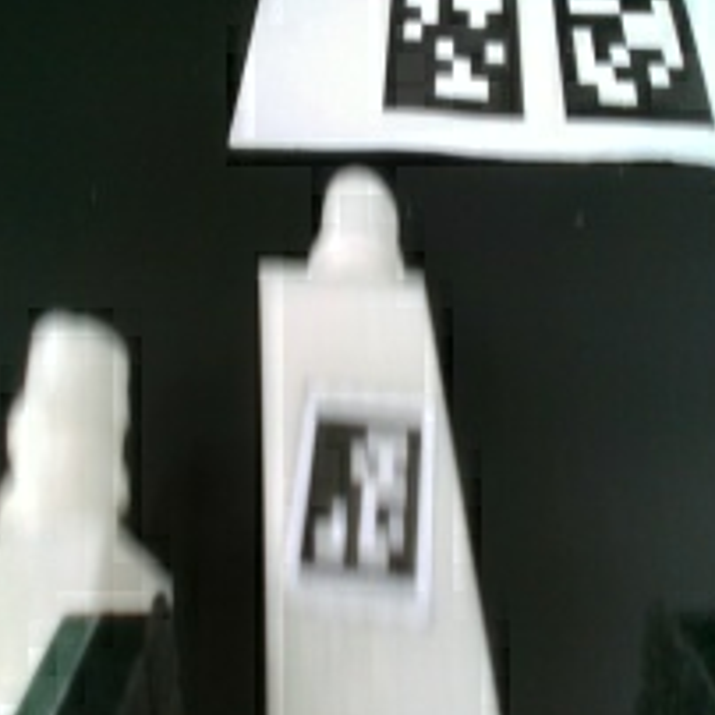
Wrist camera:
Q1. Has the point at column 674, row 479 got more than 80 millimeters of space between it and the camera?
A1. yes

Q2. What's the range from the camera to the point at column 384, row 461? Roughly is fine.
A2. around 98 millimeters

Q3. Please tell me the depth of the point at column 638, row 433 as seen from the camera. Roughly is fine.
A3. around 140 millimeters

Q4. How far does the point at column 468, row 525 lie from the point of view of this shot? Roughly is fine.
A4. around 133 millimeters

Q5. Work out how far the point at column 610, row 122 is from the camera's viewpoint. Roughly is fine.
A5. around 184 millimeters

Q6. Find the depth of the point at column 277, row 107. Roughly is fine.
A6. around 198 millimeters

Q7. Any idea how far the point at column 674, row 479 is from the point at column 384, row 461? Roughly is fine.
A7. around 81 millimeters

